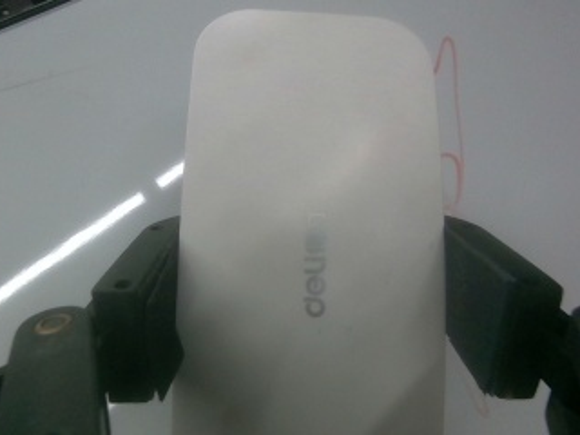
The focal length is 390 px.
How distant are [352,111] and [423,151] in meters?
0.019

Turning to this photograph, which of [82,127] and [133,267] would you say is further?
[82,127]

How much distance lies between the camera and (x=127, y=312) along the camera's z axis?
6.7cm

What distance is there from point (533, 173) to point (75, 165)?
0.219 meters

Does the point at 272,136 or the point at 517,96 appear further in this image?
the point at 517,96

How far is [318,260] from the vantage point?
8.7 cm

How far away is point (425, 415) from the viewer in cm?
8.7

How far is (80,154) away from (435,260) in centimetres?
13.6

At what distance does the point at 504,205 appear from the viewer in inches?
7.86

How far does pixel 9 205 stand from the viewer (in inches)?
5.59

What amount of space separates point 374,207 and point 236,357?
4.5 cm

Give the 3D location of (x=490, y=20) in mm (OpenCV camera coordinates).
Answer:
(109, -107, 218)

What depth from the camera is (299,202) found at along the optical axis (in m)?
0.089

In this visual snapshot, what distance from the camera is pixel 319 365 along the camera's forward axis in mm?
85

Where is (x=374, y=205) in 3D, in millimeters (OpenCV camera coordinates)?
(19, -3, 91)

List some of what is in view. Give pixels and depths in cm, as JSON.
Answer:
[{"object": "eraser", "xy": [307, 225], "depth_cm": 8.8}]

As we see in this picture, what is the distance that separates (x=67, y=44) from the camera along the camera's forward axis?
155mm

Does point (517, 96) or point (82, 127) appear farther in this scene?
point (517, 96)
